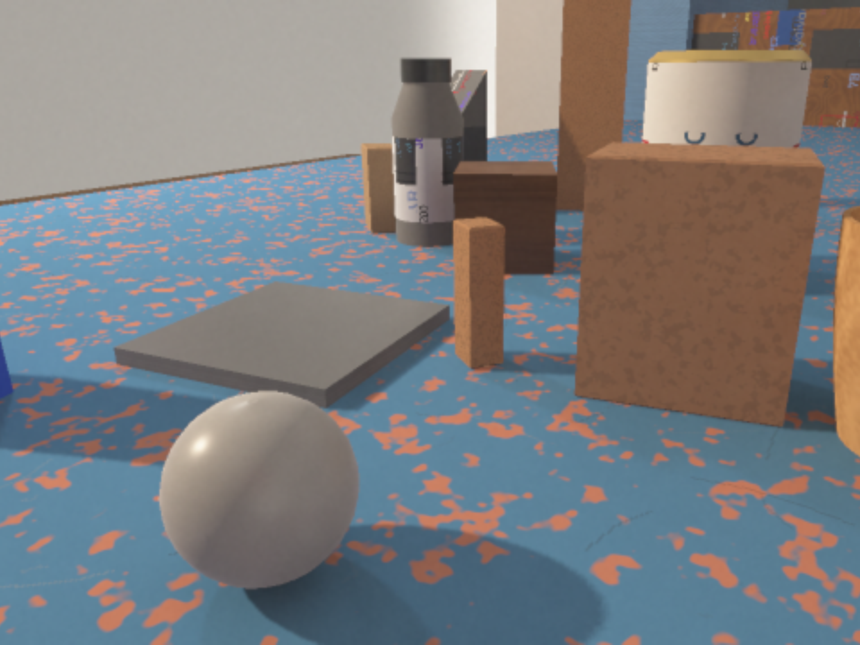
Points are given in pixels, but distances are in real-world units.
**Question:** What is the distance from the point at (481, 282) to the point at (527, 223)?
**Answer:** around 12.5 cm

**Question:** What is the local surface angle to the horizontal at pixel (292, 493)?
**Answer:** around 65°

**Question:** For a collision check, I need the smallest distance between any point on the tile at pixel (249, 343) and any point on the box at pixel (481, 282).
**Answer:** around 1.9 cm

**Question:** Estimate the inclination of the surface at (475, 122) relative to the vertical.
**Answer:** around 0°

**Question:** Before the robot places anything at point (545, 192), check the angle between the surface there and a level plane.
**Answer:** around 90°

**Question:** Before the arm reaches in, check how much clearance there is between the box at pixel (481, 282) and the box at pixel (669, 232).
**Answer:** around 3.1 cm

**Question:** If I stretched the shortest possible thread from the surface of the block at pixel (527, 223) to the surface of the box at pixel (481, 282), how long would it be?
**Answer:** around 10.6 cm

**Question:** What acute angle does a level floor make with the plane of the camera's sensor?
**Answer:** around 70°

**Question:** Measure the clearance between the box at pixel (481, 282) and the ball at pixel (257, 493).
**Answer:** around 9.4 cm

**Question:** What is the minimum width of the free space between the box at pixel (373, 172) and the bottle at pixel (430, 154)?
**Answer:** around 0.7 cm

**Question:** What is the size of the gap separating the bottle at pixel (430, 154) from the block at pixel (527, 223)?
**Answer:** around 1.4 cm

